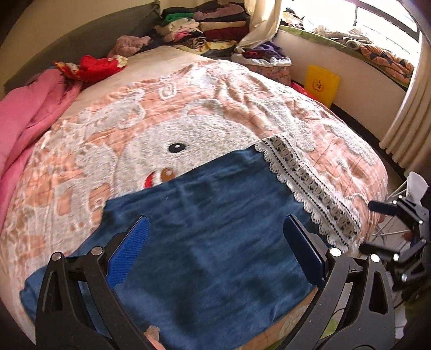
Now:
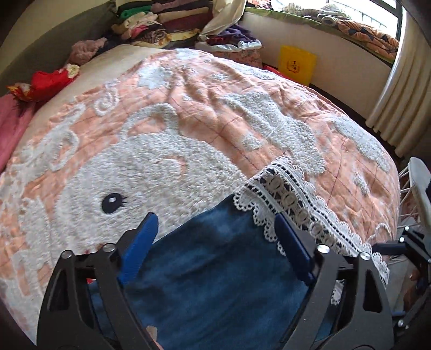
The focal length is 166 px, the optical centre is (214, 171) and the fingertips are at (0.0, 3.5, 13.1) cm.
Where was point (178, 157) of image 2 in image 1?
[223, 129]
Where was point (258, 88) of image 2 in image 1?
[277, 98]
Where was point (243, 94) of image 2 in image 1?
[267, 100]
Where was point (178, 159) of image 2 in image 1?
[223, 130]
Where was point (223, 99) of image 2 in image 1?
[253, 101]
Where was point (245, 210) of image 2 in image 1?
[260, 151]
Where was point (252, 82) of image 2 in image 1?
[275, 93]
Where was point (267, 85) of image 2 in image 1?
[285, 96]
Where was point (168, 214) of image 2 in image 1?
[216, 153]
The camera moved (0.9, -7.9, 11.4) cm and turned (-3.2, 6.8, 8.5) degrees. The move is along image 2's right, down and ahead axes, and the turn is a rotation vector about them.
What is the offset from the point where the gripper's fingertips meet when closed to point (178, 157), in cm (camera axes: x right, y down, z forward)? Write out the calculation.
In image 1: (223, 129)
Lens distortion: small
Corrected for the turn = (223, 129) rotated by (3.2, -6.8, -8.5) degrees = (196, 119)
Disparity in y = 119 - 157 = -38 px
Pixels from centre = 119 - 171 = -52 px
Depth = (focal length * move down - pixels from centre * move ahead) / disparity = (166 * (-7.9) - (-52) * 11.4) / (-38) = (-1311.4 - (-592.8)) / (-38) = -718.6 / (-38) = 18.9 cm
Right of the camera = (x - centre x) * depth / focal length = (178 - 214) * 18.9 / 166 = -4.1 cm
Down from the camera = (y - centre y) * depth / focal length = (157 - 171) * 18.9 / 166 = -1.6 cm
From the fingertips = (right, down, depth) - fingertips = (-4.1, -1.6, 18.9) - (0.0, 3.5, 13.1) = (-4.1, -5.1, 5.8) cm
Would the fingertips close on that exact spot? no
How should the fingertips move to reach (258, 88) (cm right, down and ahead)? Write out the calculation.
In image 1: (277, 98)
Lens distortion: too large to triangulate
Depth ~ 26.0 cm
Right of the camera ~ 7.6 cm
Down from the camera ~ -14.6 cm
From the fingertips = (right, down, depth) - fingertips = (7.6, -14.6, 26.0) - (0.0, 3.5, 13.1) = (7.6, -18.1, 12.9) cm
Would the fingertips close on that exact spot? no
